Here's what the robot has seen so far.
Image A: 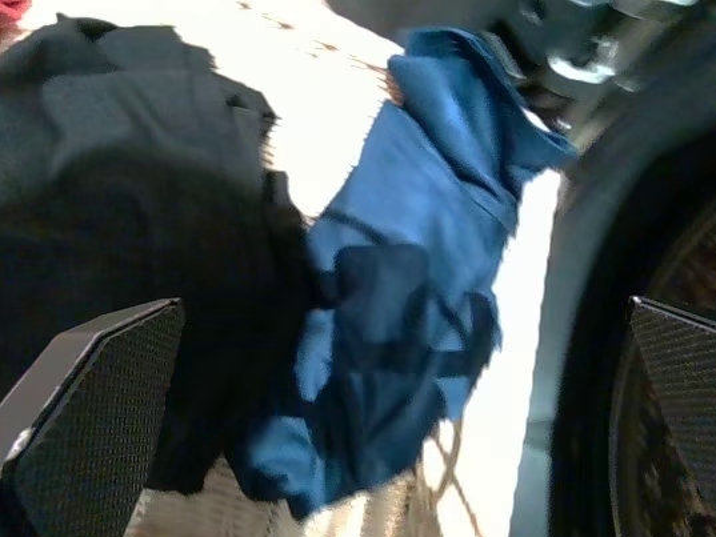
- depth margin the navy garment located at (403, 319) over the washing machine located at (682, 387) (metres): 0.169
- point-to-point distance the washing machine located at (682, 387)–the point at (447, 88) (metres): 0.221
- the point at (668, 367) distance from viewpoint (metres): 0.094
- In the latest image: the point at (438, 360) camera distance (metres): 0.265
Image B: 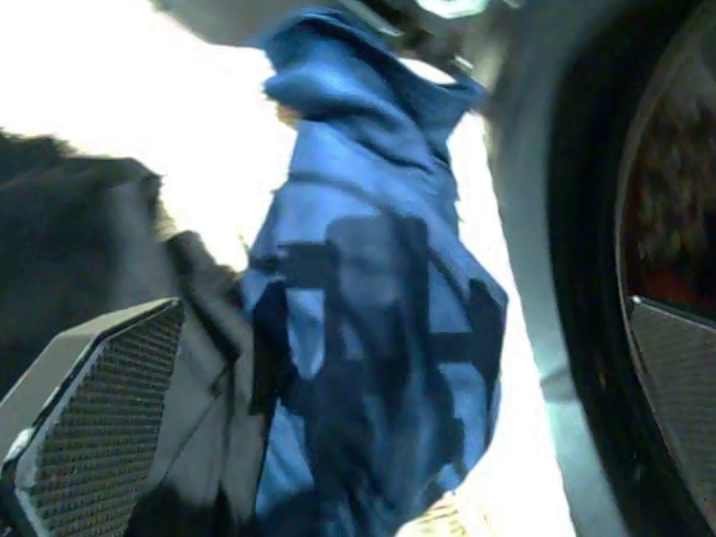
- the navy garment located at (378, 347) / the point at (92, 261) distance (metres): 0.140
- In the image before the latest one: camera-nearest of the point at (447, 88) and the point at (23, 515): point at (23, 515)
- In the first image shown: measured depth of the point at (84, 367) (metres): 0.076
